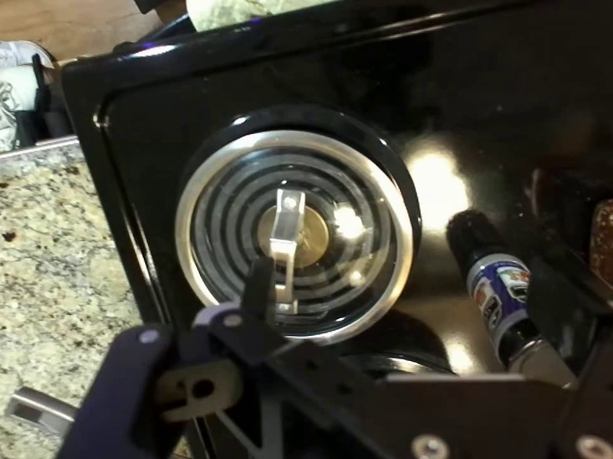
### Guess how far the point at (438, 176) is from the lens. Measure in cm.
33.6 centimeters

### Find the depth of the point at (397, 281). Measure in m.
0.352 meters

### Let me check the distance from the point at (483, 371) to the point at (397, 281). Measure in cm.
12.1 centimeters

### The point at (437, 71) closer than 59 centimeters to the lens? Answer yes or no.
Yes

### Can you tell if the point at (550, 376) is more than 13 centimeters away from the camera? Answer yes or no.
Yes

